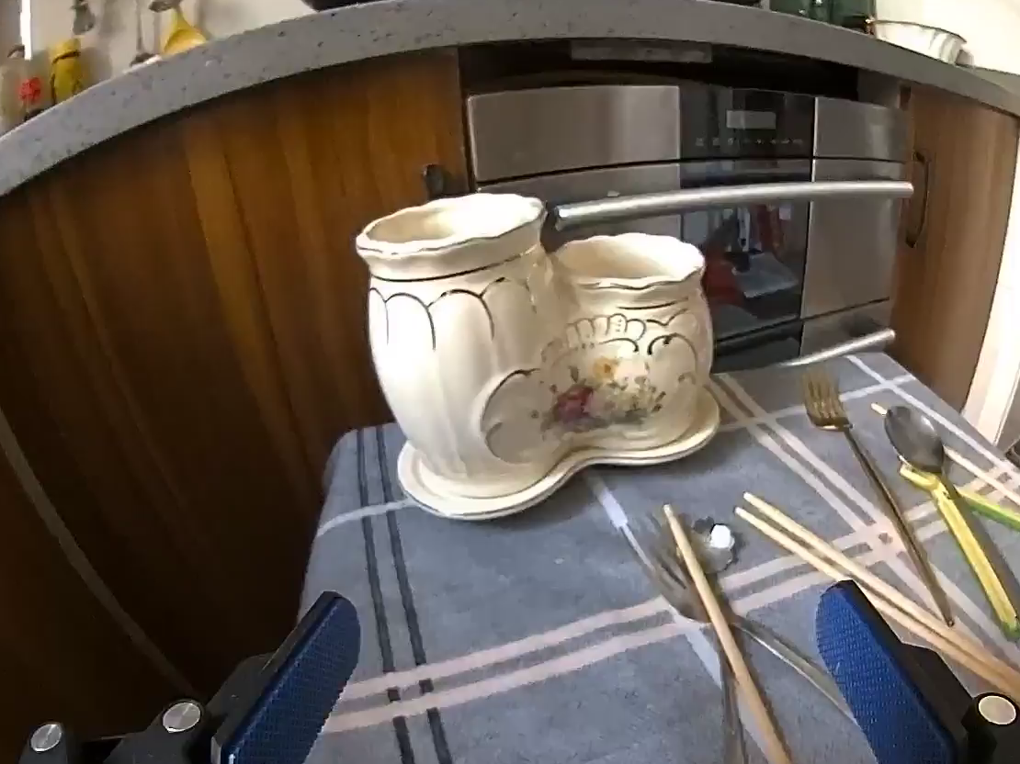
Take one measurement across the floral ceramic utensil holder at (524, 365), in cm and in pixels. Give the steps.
Physical span: about 15.8 cm
Edges: (376, 370), (709, 323)
Span in pixels = sqrt((709 - 376)^2 + (370 - 323)^2) = 336 px
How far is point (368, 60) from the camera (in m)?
0.316
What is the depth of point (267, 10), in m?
0.590
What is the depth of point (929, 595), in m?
0.228
